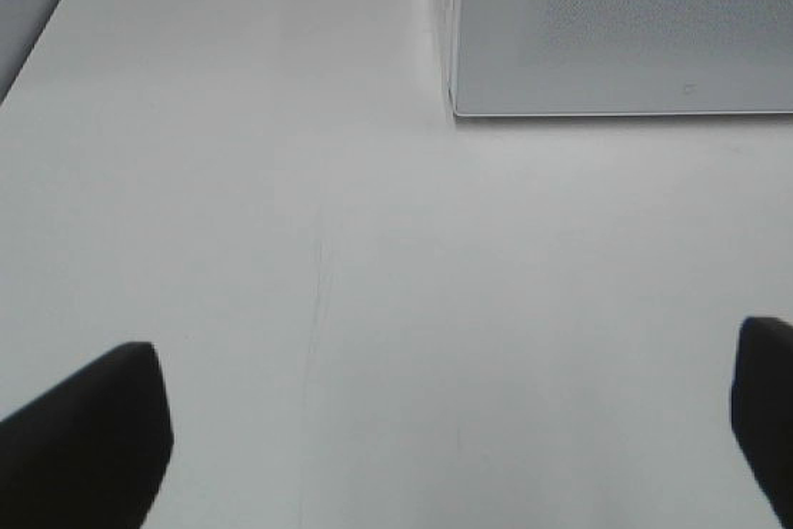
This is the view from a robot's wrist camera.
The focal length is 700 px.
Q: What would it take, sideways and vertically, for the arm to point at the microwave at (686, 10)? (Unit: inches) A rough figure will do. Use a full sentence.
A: You point straight at the microwave at (686, 10) after moving 6 in right and 1 in up.
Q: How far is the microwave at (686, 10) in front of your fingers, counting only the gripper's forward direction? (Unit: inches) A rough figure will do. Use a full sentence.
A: Depth-wise, along the approach, the microwave at (686, 10) lies in front of the fingers by 16 in.
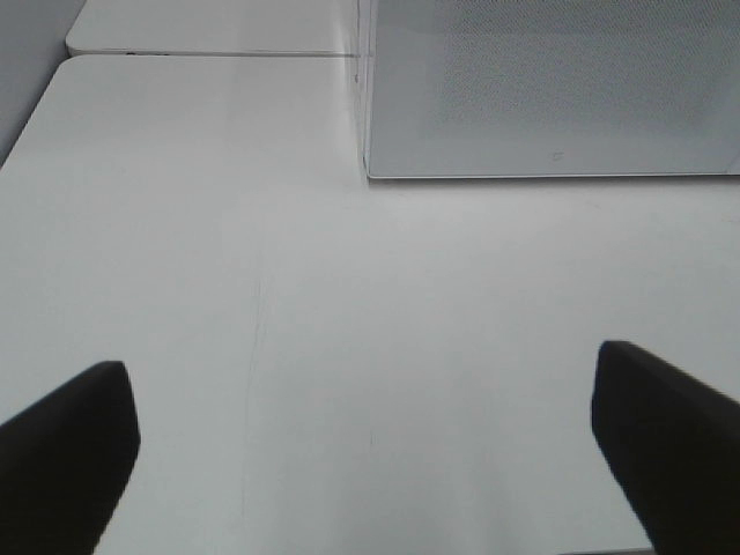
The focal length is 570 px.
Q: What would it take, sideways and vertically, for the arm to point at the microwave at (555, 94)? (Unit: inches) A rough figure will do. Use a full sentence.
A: You point straight at the microwave at (555, 94) after moving 6 in right and 1 in up.
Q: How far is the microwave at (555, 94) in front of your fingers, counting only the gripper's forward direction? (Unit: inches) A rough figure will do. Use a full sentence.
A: Depth-wise, along the approach, the microwave at (555, 94) lies in front of the fingers by 16 in.
